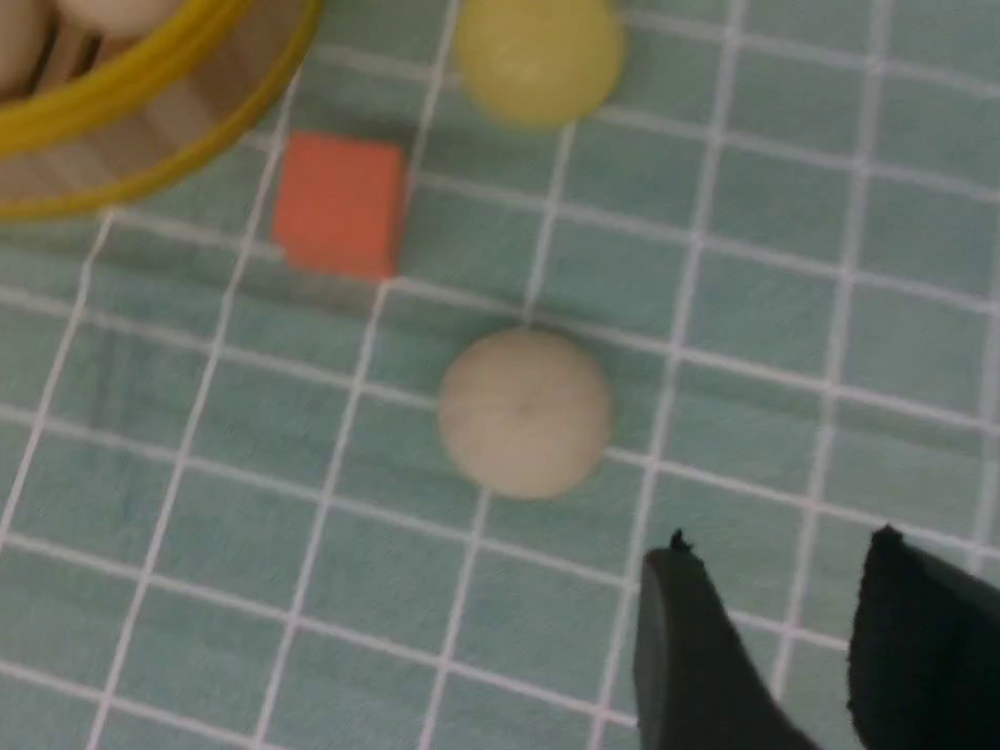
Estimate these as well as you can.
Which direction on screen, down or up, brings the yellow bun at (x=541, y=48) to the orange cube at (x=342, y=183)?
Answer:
down
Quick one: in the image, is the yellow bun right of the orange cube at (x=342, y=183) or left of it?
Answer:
right
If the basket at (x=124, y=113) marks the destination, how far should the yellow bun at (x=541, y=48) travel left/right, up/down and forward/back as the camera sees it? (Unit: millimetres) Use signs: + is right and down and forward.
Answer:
[-124, +27, -24]
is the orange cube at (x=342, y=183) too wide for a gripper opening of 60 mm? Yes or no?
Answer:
No
